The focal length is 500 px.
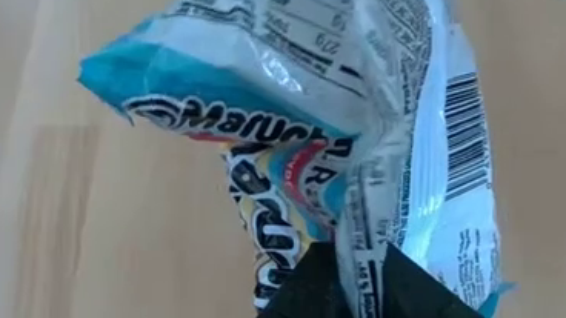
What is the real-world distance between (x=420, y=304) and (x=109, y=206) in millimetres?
183

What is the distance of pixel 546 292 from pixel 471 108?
0.12 meters

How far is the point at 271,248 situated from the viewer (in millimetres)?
116

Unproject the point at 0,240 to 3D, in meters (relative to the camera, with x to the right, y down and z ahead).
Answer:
(-0.127, 0.037, 0.224)

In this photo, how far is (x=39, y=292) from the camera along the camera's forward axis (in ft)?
0.70

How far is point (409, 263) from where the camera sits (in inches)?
3.55

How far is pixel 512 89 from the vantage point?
238 mm

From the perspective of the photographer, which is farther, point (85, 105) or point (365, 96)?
point (85, 105)

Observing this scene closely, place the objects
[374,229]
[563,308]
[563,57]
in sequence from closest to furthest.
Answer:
[374,229]
[563,308]
[563,57]

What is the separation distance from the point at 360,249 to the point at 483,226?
0.04 m

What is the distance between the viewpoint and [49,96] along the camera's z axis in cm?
25.6

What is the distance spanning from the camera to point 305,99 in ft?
0.32

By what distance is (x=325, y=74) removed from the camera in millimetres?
98

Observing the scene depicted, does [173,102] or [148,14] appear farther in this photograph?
[148,14]

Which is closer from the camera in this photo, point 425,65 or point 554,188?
point 425,65

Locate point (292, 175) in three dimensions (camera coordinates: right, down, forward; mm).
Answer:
(2, 4, 106)

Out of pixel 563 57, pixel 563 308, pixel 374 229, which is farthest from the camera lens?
pixel 563 57

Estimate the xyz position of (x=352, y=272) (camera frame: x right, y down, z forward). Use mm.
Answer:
(12, 20, 87)

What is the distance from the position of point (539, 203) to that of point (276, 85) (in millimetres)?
166

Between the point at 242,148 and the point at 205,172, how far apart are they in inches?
4.97

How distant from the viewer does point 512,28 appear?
253mm

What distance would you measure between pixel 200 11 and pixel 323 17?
0.079 ft

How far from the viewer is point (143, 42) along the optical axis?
3.66 inches
